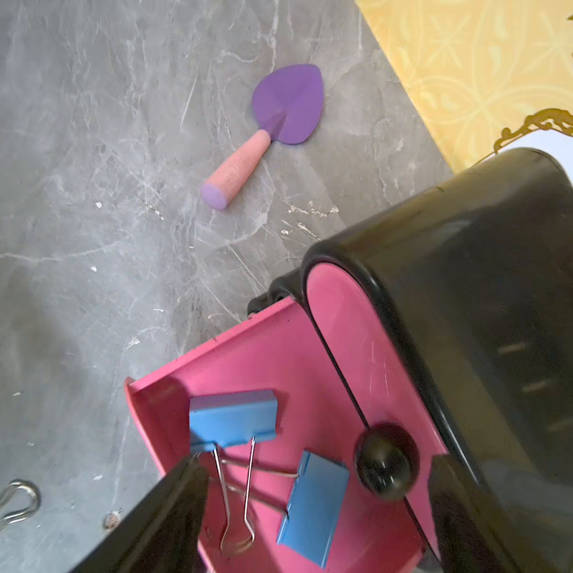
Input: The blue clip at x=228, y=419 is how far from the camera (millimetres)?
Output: about 188 mm
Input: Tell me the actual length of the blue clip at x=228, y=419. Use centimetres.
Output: about 5.0 cm
